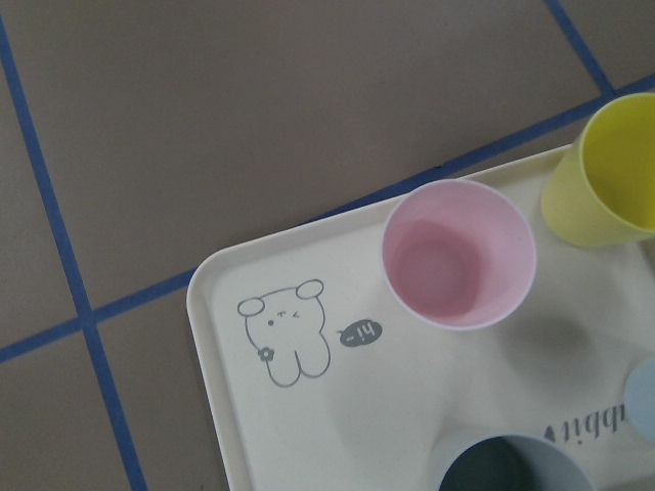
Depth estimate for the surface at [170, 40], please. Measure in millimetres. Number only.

328

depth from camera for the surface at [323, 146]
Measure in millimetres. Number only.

315

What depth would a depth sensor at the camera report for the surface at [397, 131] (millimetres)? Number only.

317

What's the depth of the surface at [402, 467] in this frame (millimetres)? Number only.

285

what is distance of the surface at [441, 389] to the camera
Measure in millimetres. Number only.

290

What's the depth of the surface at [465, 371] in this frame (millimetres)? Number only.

289

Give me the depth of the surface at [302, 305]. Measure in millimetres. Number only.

302

